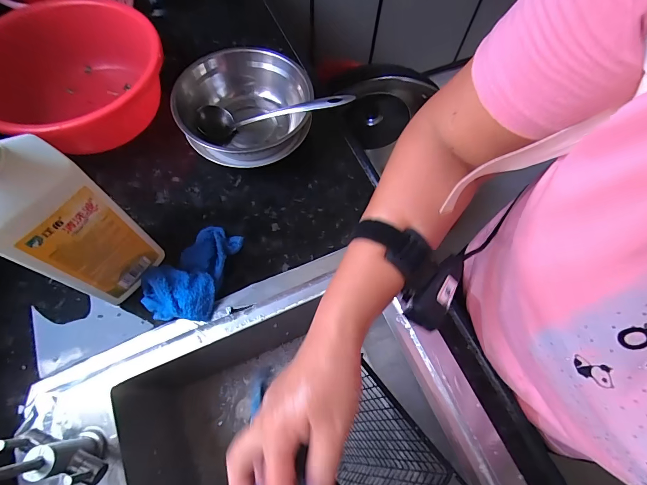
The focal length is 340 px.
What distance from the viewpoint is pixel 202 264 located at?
1.518 feet

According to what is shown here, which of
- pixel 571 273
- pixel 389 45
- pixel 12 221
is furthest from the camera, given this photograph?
pixel 389 45

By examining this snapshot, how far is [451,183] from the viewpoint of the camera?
282mm

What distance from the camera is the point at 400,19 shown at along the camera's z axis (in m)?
1.226

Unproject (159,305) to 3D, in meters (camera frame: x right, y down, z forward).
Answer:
(-0.207, 0.079, 0.426)

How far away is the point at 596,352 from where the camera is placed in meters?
0.200

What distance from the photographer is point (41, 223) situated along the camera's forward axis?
0.290m

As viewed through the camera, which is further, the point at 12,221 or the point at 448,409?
the point at 448,409

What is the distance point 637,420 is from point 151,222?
544 mm

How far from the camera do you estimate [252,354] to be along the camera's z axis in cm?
60.8

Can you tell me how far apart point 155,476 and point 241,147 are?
525 millimetres

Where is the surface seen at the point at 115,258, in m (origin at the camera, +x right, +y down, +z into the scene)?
(-0.241, 0.019, 0.391)

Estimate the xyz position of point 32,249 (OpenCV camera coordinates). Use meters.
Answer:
(-0.253, 0.006, 0.294)

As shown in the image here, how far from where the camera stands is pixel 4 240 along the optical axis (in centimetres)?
27.1

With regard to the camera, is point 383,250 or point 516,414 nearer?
point 383,250

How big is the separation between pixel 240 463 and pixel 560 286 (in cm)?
25.6

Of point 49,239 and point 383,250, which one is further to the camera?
point 49,239

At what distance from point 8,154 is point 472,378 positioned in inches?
20.63

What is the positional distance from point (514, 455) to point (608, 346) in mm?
282

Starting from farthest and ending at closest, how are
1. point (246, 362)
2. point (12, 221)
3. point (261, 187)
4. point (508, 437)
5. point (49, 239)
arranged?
point (246, 362), point (261, 187), point (508, 437), point (49, 239), point (12, 221)

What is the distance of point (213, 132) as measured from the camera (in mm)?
539

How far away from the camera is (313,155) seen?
55.5cm

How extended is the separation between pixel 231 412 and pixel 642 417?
54.5cm
